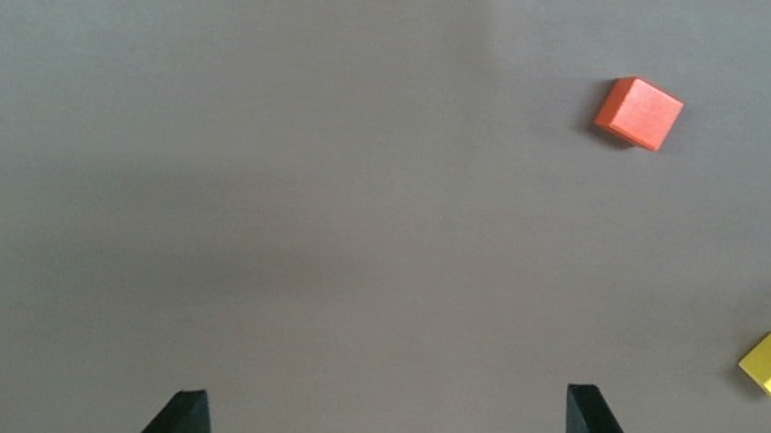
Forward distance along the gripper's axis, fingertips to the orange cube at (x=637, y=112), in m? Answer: 0.366 m
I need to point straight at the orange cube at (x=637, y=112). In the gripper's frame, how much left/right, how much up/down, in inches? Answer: right by 7.5 in, then up by 3.2 in
